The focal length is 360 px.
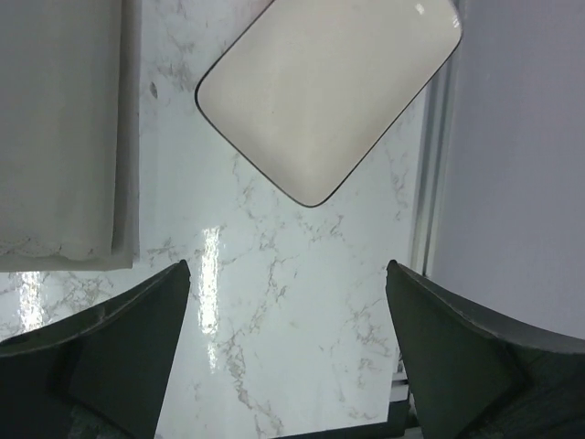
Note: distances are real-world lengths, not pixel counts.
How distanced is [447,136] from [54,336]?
450 mm

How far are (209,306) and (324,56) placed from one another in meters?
0.27

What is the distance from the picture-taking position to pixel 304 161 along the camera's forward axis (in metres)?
0.36

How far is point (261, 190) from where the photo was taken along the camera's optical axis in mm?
352

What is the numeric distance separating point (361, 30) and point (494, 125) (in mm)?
172

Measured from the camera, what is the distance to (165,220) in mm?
331

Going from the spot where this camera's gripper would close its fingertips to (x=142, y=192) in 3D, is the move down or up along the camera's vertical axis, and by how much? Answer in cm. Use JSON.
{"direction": "up", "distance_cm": 4.6}

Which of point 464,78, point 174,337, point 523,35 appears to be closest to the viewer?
point 174,337

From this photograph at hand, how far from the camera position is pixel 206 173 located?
335 millimetres

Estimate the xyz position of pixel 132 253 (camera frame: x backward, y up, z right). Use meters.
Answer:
(-0.321, -0.030, -0.143)

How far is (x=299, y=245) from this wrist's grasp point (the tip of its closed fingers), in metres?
0.22

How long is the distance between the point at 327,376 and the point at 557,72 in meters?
0.38

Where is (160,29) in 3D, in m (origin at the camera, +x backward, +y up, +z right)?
(-0.307, 0.165, -0.113)

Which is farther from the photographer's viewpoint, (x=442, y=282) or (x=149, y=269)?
(x=442, y=282)

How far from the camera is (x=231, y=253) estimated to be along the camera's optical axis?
0.35 meters

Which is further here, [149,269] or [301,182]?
[301,182]

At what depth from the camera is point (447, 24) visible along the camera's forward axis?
356 mm

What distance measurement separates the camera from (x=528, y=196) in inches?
13.24

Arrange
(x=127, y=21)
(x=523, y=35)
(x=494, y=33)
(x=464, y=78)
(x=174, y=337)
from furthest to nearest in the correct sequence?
(x=464, y=78), (x=494, y=33), (x=523, y=35), (x=127, y=21), (x=174, y=337)

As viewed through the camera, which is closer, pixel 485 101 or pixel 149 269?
pixel 149 269

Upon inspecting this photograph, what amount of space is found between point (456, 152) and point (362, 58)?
167 mm

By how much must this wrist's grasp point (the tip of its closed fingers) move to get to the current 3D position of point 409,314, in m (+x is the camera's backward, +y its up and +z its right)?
(0.028, -0.011, 0.042)

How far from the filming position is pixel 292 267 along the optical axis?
0.37 m

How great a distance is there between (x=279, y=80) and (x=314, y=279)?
20.5 cm

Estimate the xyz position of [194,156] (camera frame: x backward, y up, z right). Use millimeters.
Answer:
(-330, 59, -89)

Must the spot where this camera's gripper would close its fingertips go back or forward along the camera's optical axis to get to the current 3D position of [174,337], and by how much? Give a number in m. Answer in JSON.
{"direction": "back", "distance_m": 0.019}

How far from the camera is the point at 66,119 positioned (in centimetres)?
29.0
